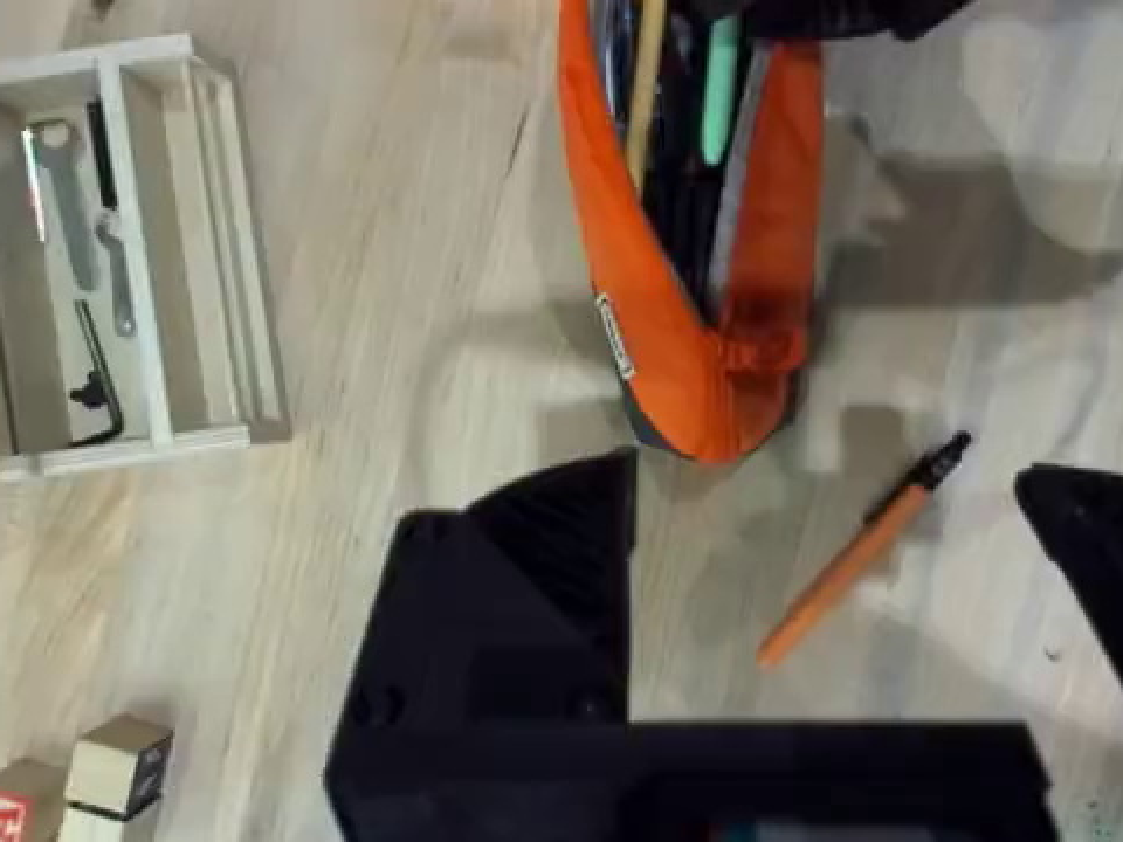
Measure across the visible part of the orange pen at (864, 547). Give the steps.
Real size ≈ 14.8 cm
Opposite edges: (761, 665), (965, 433)
Size in pixels = √((965 − 761)² + (665 − 433)²) = 309 px
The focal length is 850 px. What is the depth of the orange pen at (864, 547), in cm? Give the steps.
Distance from the camera = focal length × real size ÷ size in pixels = 850 × 14.8 ÷ 309 = 40.7 cm
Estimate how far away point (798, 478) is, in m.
0.41
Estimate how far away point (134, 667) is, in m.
0.42
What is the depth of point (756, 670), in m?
0.41
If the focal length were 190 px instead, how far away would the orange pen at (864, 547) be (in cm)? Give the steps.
Distance from the camera = focal length × real size ÷ size in pixels = 190 × 14.8 ÷ 309 = 9.1 cm
